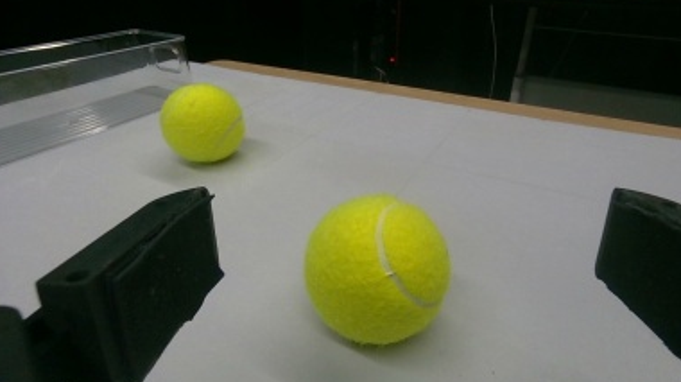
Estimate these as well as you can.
Planning a pinch grasp on the tennis ball at (379, 264): how wide is it in centimeters? A rough figure will do. 6
Tell me the distance from the viewpoint to the tennis ball at (379, 264). Use centimeters. A rough figure will do. 15
